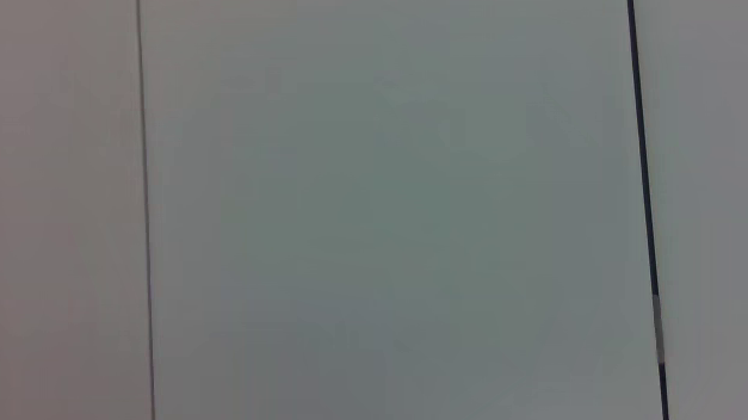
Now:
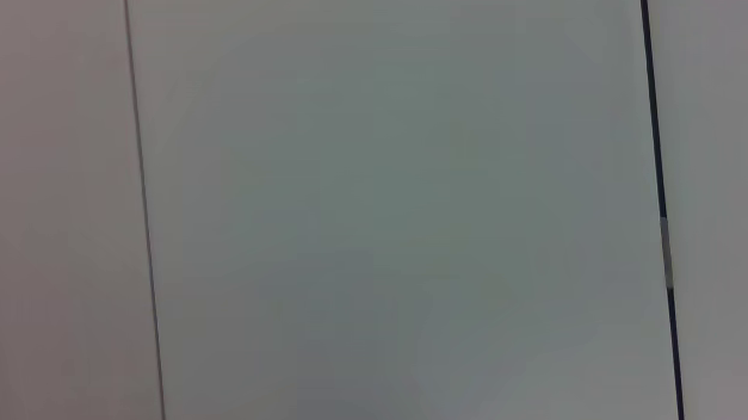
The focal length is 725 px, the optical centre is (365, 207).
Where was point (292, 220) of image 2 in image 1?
[292, 281]
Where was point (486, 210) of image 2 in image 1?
[481, 279]
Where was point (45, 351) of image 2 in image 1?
[41, 403]
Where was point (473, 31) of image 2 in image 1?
[472, 106]
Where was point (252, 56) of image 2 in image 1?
[259, 121]
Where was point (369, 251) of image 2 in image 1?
[365, 314]
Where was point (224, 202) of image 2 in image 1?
[226, 260]
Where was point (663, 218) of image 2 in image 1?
[655, 296]
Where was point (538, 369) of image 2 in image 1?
out of view
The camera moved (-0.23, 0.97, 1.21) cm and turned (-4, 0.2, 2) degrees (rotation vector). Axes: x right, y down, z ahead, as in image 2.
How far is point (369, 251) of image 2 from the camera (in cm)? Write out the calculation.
Match in image 1: (365, 314)
Lens distortion: small
With the camera's turn undone = (365, 314) rotated by (4, -0.2, -2) degrees = (365, 263)
Disparity in y = 263 - 251 = 12 px
Pixels from centre = 263 - 207 = 56 px
Depth = (focal length * move down - pixels from centre * move ahead) / disparity = (725 * 0.97 - 56 * 1.21) / 12 = (703.25 - 67.76) / 12 = 635.49 / 12 = 53.0 cm
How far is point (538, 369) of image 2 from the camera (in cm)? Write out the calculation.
Match in image 1: out of view, so can't triangulate
Depth: about 50.0 cm
